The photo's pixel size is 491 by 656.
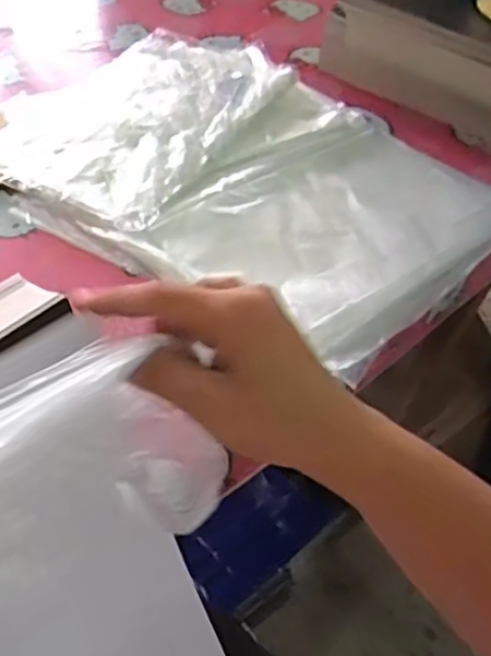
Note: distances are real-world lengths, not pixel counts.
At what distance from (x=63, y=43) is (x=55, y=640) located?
80.3cm

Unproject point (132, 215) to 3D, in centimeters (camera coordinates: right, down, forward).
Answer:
(-10.8, -10.6, 64.9)

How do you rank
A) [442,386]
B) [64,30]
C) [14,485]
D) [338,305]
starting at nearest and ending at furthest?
[14,485]
[338,305]
[64,30]
[442,386]

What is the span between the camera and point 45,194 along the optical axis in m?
0.67

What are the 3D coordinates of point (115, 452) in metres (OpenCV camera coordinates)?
(-0.056, 0.053, 0.288)

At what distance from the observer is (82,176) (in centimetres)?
68.1

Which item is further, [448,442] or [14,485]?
[448,442]

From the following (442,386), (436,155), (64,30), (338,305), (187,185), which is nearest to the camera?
(338,305)

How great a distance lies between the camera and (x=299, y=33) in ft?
3.18

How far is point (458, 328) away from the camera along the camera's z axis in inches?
50.03

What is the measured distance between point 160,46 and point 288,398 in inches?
27.86

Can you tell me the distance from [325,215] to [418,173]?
0.402 ft

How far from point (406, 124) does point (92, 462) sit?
656 millimetres

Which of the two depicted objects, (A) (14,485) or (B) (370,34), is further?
(B) (370,34)

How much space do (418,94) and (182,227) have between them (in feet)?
1.09

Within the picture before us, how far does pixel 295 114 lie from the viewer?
789 mm

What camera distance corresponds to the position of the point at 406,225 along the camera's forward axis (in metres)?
0.68

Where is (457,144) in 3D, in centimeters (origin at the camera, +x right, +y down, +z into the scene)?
(22.8, -20.0, 79.1)

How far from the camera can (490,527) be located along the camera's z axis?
1.084 ft

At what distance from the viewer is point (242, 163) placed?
728 mm

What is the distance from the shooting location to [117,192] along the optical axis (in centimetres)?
67.3

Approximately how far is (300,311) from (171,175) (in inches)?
8.13

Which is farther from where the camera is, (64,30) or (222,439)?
(64,30)
